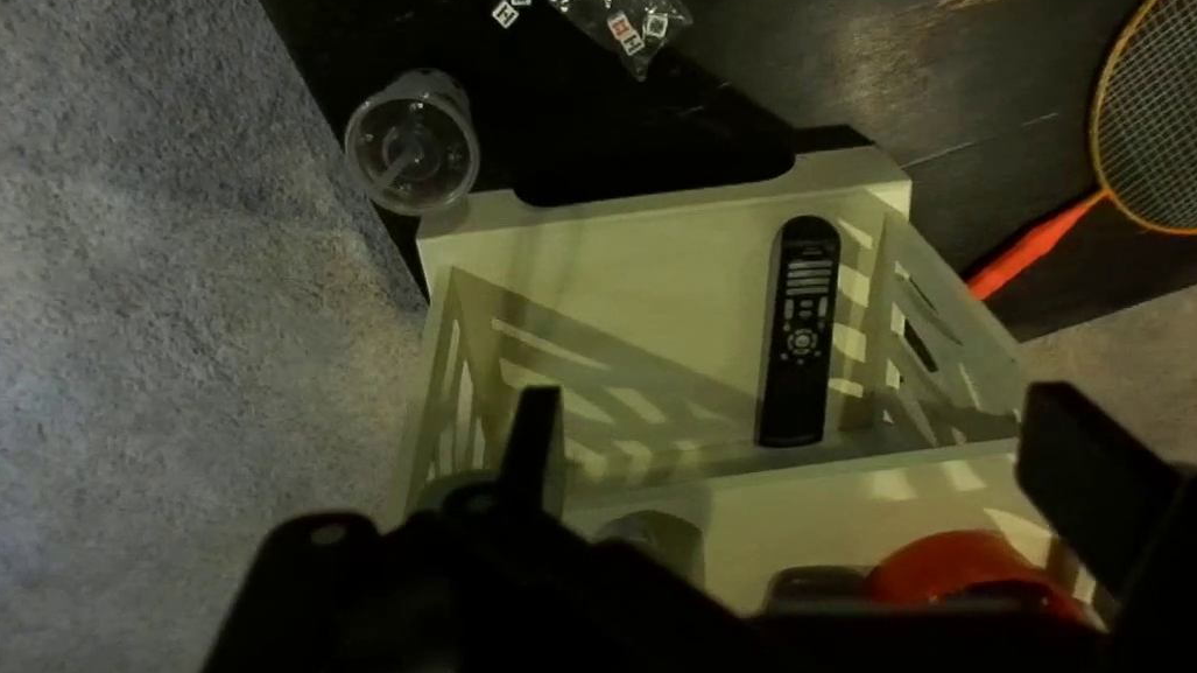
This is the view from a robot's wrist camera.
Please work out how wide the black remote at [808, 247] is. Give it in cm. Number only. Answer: 5.5
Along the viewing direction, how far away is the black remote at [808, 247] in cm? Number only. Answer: 70.7
